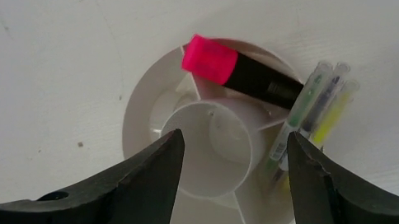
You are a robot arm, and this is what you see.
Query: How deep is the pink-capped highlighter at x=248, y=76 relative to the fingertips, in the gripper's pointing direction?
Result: 8.2cm.
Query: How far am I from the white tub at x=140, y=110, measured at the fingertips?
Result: 12.5cm.
